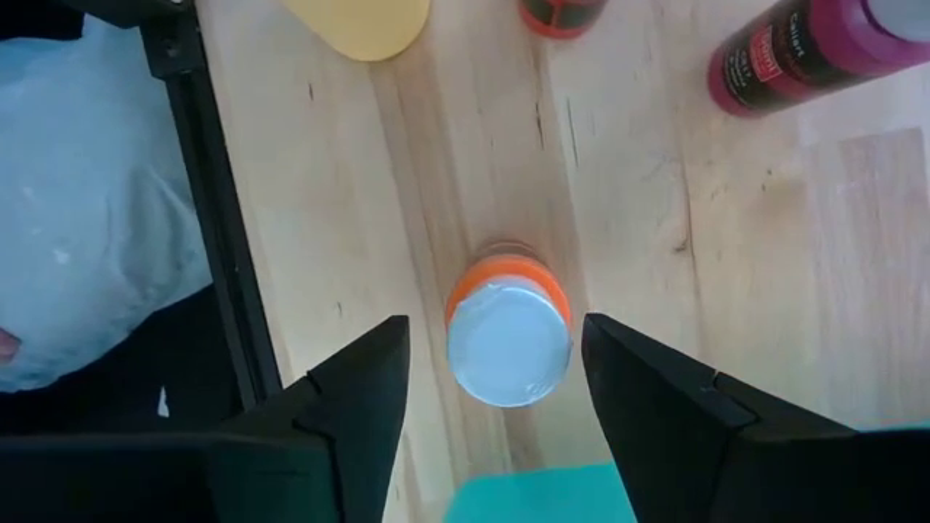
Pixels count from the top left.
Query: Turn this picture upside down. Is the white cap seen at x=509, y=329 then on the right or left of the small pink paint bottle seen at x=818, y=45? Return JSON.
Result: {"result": "right"}
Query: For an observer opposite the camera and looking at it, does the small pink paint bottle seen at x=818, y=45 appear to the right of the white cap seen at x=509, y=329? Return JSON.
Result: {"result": "no"}
